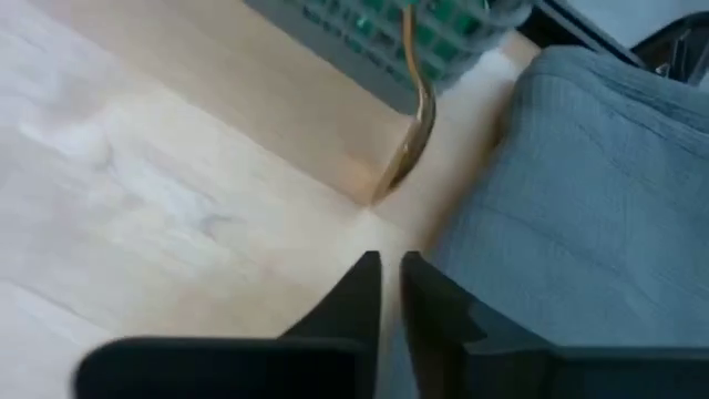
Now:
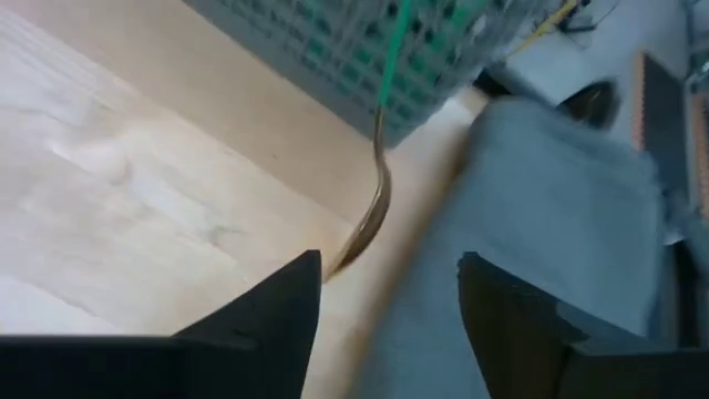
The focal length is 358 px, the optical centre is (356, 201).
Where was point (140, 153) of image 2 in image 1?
[123, 133]
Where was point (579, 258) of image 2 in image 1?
[644, 246]
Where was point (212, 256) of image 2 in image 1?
[206, 249]
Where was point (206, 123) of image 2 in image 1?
[197, 94]
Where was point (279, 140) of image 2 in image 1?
[282, 110]
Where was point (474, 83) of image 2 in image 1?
[519, 29]
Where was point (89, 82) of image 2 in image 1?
[62, 52]
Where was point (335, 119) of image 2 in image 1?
[348, 82]
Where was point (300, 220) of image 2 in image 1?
[306, 204]
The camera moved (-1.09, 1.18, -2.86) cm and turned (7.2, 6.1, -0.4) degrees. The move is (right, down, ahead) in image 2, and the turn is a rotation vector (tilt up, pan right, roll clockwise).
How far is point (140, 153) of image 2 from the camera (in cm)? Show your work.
Match in image 1: (123, 133)
Lens distortion: small
Without the rotation = (123, 133) rotated by (-7.2, -6.1, 0.4) degrees = (70, 173)
Parallax in x = 70 - 140 = -70 px
Pixels from centre = 70 - 356 = -286 px
Depth = (focal length * move right - pixels from centre * move ahead) / parallax = (358 * (-1.09) - (-286) * (-2.86)) / (-70) = (-390.22 - 817.96) / (-70) = -1208.18 / (-70) = 17.3 cm
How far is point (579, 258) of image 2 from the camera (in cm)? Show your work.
Match in image 1: (644, 246)
Lens distortion: small
Without the rotation = (644, 246) rotated by (-7.2, -6.1, 0.4) degrees = (591, 289)
Parallax in y = 289 - 258 = 31 px
Pixels from centre = 289 - 201 = 88 px
Depth = (focal length * move down - pixels from centre * move ahead) / parallax = (358 * 1.18 - 88 * (-2.86)) / 31 = (422.44 - (-251.68)) / 31 = 674.12 / 31 = 21.7 cm
